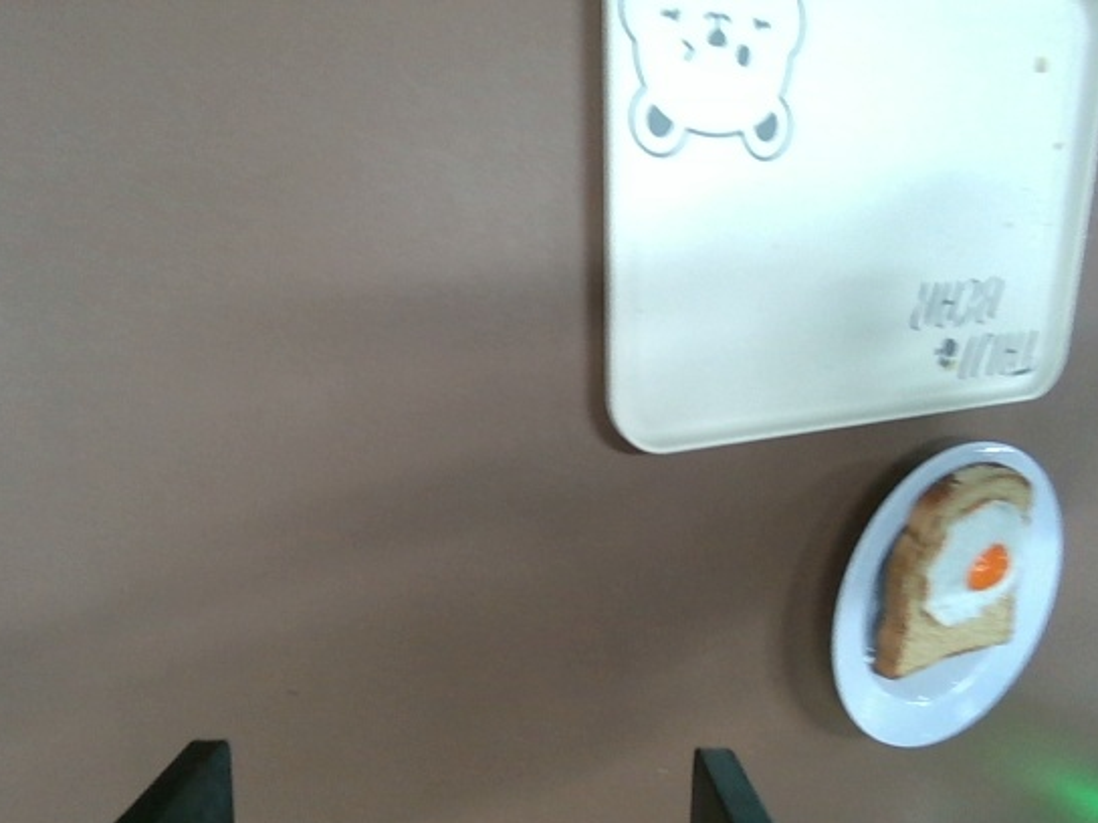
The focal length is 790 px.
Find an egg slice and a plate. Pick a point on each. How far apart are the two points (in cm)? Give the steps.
Egg slice: at (975, 565), depth ~ 50.5 cm
Plate: at (921, 707), depth ~ 55.1 cm
Offset across the image ~ 10.5 cm
Depth offset = 55.1 - 50.5 = 4.6 cm
Distance = sqrt(offset across the image**2 + depth offset**2) = sqrt(10.5**2 + 4.6**2) = 11.5 cm
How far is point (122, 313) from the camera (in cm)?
32.0
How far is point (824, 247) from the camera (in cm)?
45.7
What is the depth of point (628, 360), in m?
0.418
